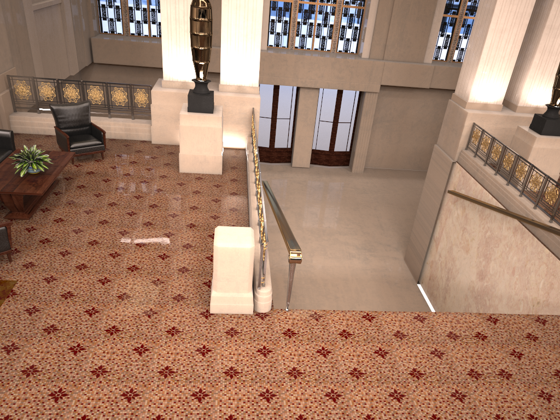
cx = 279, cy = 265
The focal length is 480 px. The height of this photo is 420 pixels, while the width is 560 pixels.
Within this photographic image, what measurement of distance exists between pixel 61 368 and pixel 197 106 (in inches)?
191

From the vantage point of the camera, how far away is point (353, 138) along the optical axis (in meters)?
16.7

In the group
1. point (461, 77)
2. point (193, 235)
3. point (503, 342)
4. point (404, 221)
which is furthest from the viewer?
point (404, 221)

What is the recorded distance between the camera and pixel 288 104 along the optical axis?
52.1 feet

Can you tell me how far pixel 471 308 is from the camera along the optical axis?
883cm

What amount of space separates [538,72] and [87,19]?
11.9m

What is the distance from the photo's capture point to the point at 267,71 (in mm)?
14779

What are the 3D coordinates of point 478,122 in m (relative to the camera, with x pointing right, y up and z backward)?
(3.82, 2.75, -9.27)

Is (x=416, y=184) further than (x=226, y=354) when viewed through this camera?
Yes

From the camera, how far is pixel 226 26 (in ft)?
27.2

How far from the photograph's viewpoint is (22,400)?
383cm

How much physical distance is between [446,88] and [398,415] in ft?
46.4

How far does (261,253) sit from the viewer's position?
15.5 feet

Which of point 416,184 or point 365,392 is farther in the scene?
point 416,184

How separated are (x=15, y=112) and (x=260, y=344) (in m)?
7.28

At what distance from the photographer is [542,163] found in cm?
839

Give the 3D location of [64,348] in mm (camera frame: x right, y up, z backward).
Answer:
(-1949, -748, -4353)

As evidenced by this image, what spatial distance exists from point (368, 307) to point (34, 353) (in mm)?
7271

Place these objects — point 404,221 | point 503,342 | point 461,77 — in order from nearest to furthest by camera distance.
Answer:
point 503,342 → point 461,77 → point 404,221

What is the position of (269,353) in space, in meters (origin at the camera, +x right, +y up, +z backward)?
(-0.10, -0.82, -4.53)

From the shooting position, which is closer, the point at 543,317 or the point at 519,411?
the point at 519,411

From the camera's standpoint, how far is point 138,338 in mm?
4539

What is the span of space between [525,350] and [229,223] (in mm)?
3899
